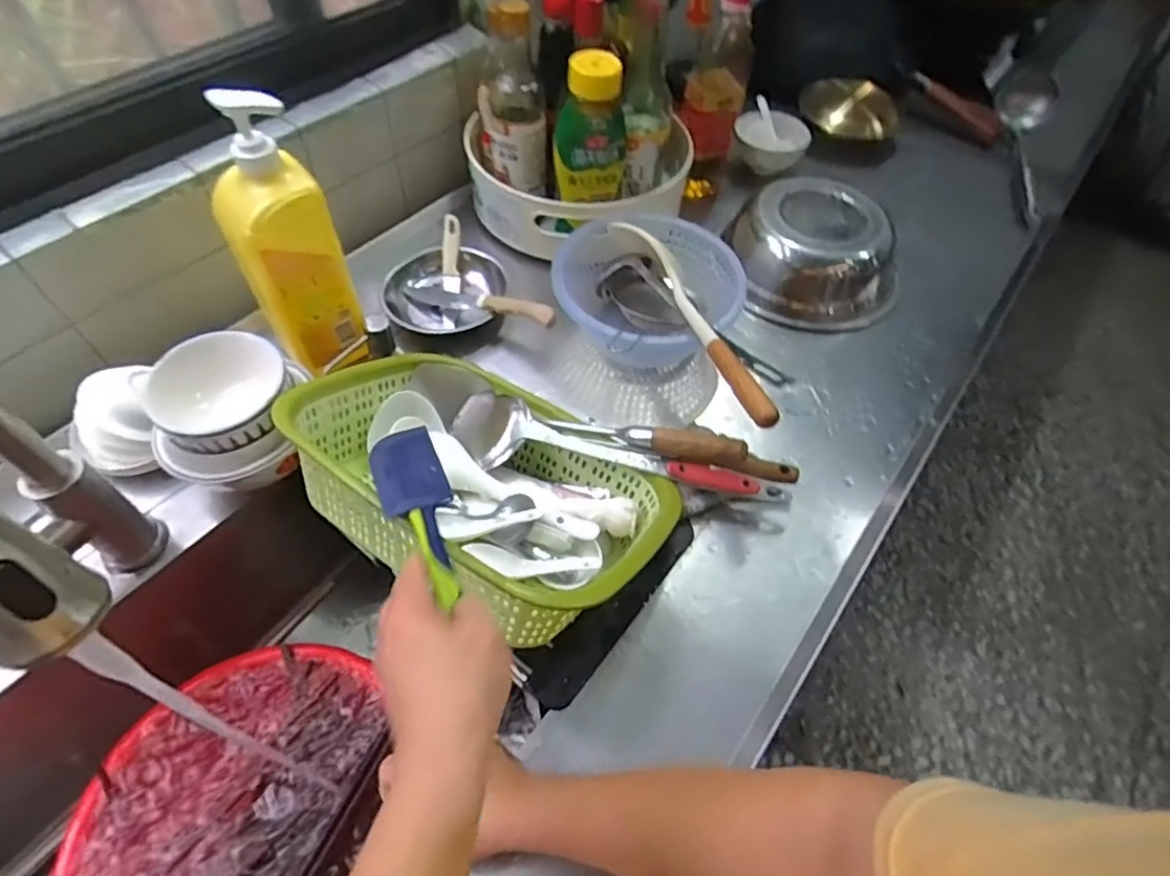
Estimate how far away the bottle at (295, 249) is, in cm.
57.3
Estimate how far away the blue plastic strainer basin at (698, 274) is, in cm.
71.5
